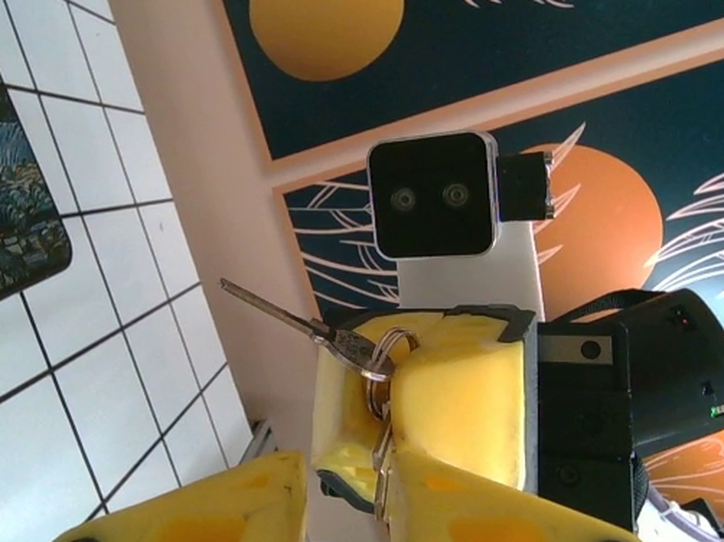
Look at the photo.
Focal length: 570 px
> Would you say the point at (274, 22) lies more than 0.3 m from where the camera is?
Yes
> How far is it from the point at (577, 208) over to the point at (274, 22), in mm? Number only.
421
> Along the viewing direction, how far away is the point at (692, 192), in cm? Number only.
67.0
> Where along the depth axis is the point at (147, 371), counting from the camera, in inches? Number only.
19.3
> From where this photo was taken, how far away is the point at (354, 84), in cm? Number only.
67.8
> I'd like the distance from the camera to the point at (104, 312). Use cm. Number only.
44.9
